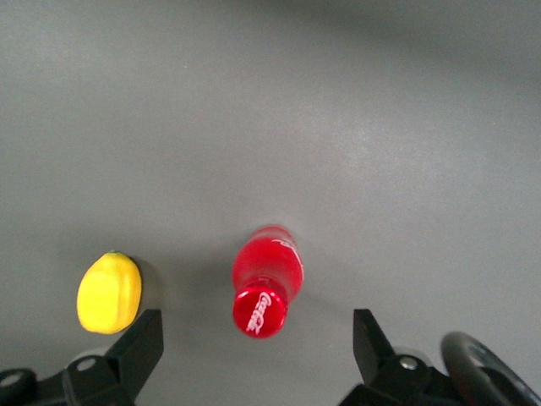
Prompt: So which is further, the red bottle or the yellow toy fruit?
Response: yellow toy fruit

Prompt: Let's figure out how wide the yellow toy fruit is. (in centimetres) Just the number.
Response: 5.5

